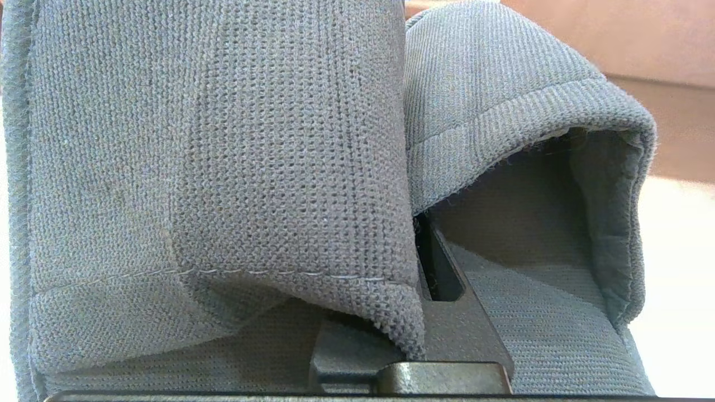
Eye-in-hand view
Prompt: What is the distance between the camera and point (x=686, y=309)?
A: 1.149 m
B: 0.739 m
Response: B

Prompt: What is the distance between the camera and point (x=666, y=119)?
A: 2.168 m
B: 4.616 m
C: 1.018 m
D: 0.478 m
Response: C

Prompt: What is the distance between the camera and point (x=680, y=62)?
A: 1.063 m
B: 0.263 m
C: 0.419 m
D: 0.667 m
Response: A

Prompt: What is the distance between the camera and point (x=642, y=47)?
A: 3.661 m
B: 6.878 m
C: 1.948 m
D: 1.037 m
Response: D

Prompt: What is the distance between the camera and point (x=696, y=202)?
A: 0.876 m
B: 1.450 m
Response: A

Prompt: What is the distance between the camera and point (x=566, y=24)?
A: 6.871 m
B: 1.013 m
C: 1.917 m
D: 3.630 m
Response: B

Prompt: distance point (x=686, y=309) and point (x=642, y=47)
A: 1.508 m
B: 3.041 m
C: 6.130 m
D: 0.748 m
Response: D

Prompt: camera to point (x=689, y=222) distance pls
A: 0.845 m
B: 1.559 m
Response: A

